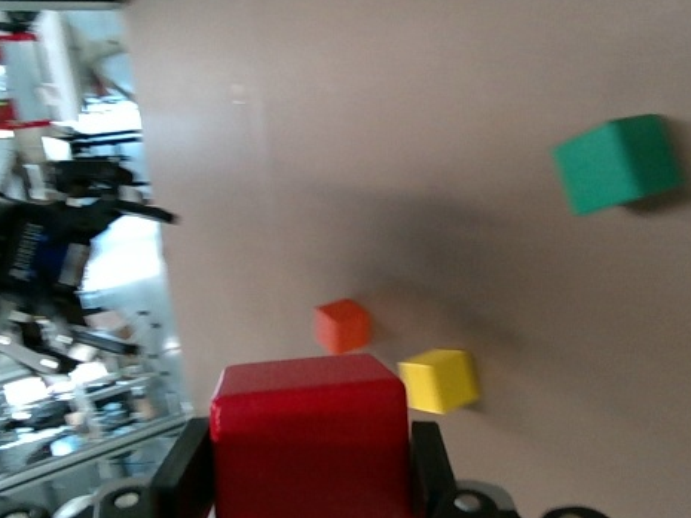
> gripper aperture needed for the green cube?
49mm
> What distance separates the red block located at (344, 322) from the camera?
720mm
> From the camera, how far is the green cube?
343mm
